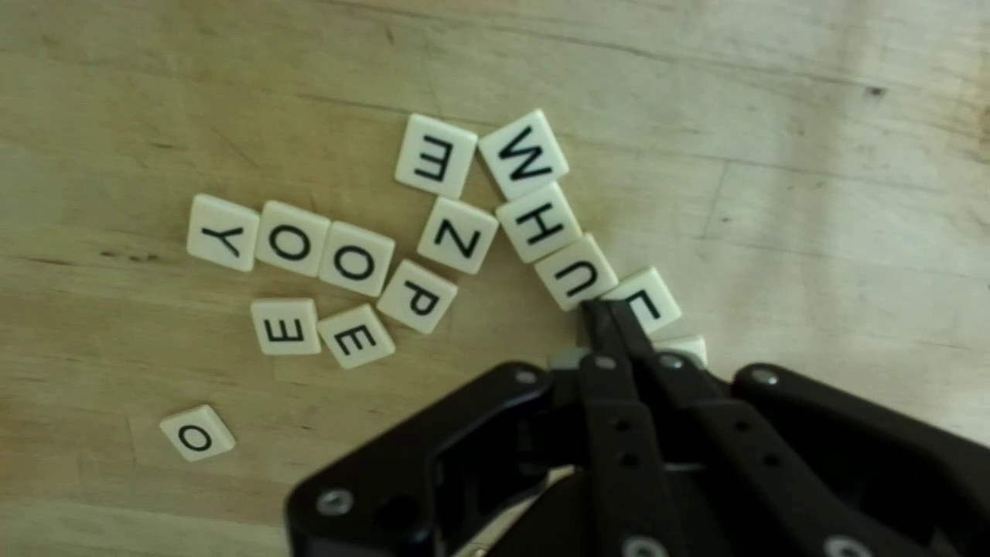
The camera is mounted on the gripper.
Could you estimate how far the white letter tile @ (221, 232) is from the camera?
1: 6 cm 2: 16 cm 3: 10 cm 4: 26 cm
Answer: 2
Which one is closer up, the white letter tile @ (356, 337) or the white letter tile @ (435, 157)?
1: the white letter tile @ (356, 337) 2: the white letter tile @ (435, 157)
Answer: 2
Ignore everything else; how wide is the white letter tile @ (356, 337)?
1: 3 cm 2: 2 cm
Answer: 2
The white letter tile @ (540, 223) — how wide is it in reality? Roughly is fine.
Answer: 2 cm.
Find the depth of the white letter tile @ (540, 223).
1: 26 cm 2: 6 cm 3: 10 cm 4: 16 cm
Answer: 4
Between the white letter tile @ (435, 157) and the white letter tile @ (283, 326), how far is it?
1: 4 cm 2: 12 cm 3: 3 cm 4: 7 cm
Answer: 4
